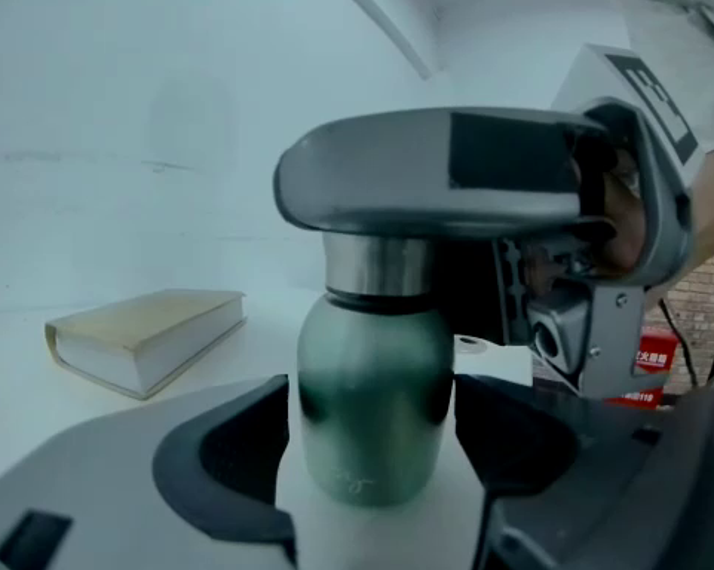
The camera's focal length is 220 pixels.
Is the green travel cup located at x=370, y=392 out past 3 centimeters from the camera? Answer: Yes
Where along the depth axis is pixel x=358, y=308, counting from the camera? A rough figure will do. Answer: 0.07 meters
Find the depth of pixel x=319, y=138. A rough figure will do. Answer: 0.04 meters
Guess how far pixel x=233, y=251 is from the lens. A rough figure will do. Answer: 0.52 meters
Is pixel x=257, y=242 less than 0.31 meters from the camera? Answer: No
